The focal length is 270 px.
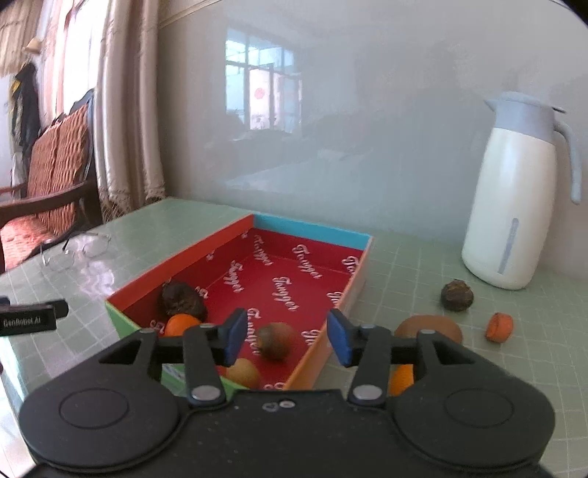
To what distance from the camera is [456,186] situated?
39.4cm

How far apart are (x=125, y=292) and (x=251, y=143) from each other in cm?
44.7

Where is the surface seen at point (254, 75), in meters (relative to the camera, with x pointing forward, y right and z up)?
(0.493, -0.071, 0.371)

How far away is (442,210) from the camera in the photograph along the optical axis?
1.385 ft

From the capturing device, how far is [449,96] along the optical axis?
1.120ft

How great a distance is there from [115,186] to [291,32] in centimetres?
58.4

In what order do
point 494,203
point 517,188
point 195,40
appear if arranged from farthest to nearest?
point 195,40 → point 494,203 → point 517,188

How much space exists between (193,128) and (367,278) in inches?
22.17

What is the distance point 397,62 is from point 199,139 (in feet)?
1.609

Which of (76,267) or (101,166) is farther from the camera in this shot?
(101,166)

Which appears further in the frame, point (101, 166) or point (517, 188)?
point (101, 166)

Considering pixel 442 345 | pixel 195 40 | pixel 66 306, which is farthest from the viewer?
pixel 195 40

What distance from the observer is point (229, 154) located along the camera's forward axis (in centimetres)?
60.0

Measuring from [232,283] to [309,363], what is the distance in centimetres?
18.6

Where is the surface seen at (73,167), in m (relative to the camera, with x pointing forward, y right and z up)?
(0.709, -0.752, 0.292)

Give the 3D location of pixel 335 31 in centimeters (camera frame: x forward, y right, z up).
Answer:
(38.1, 8.7, 40.5)

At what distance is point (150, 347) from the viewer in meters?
0.075

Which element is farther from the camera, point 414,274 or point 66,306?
point 414,274

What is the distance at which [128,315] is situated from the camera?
0.211 meters

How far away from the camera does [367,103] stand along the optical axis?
41.7cm

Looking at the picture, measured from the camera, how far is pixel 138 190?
2.276 feet

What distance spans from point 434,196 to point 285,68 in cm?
37.4

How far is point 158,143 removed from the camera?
0.652 meters
